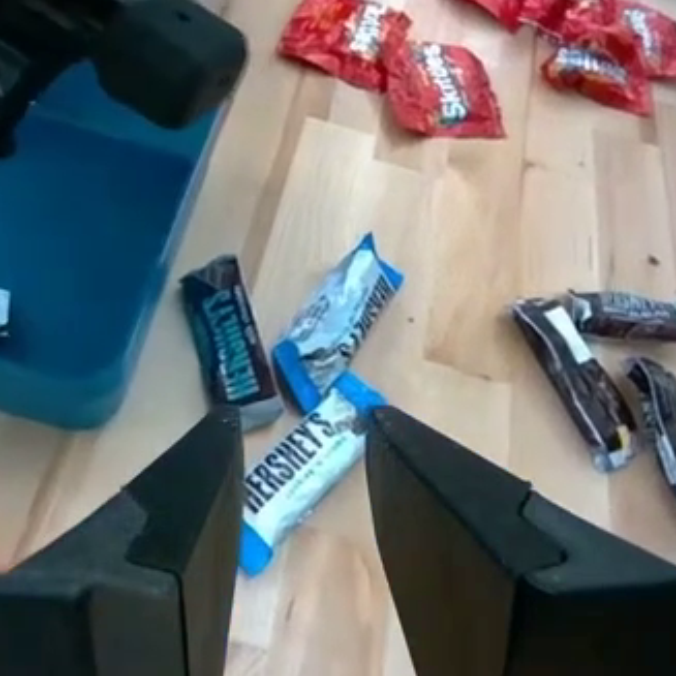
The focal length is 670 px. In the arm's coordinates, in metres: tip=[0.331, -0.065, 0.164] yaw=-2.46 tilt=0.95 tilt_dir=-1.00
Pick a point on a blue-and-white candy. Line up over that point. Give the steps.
Blue-and-white candy: at (300, 470)
Going straight down, the gripper lands at: (204, 619)
Error right in the picture ≈ 0.036 m
Error up in the picture ≈ 0.055 m
Picture right, in the arm's axes = (cos(yaw), sin(yaw)) = (cos(-2.46), sin(-2.46)) = (-0.777, -0.630)
Picture up, in the arm's axes = (-sin(yaw), cos(yaw)) = (0.630, -0.777)
Move = error right × picture right + error up × picture up = 0.036 × (-0.777, -0.630) + 0.055 × (0.630, -0.777) = (0.007, -0.065) m
New position = tip + move = (0.331, -0.065) + (0.007, -0.065) = (0.338, -0.130) m
Distance to move = √(0.007² + (-0.065)²) = 0.065 m
Lined up to begin with (within 0.02 m)? 0.065 ≥ 0.02, so no
